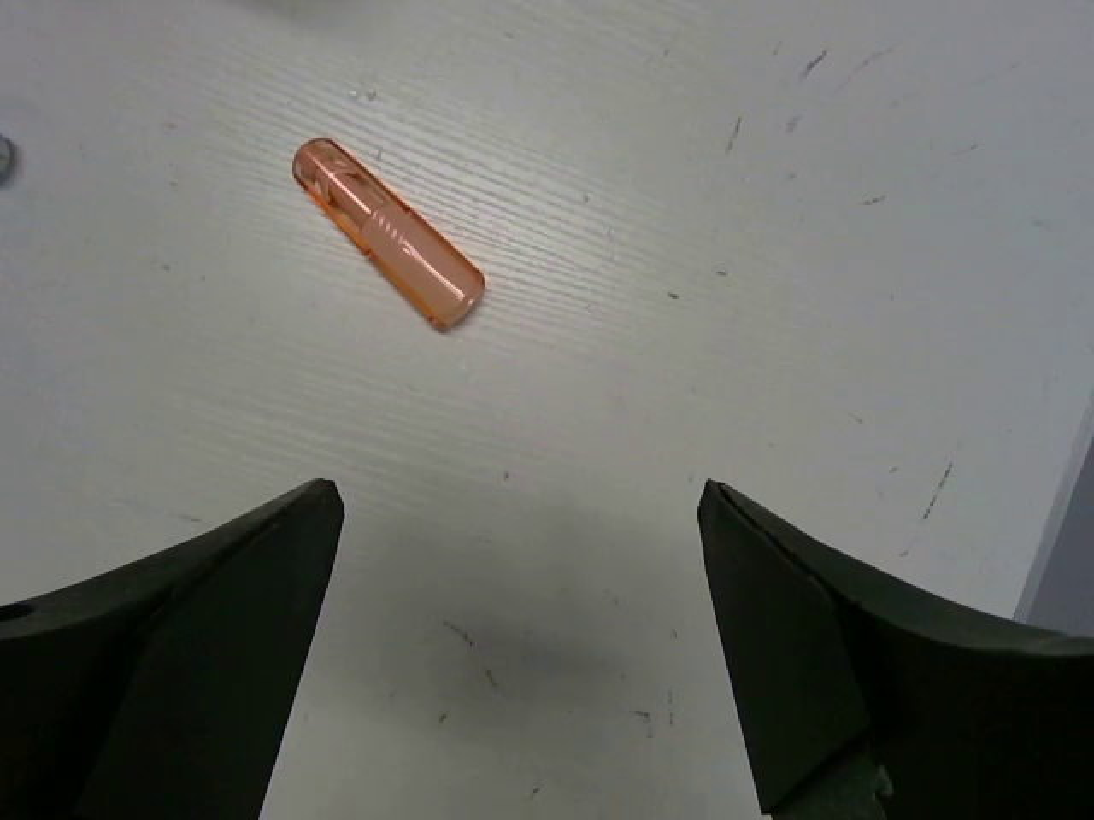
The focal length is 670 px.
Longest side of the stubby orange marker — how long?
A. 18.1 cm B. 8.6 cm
B

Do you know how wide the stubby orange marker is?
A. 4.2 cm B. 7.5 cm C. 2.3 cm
C

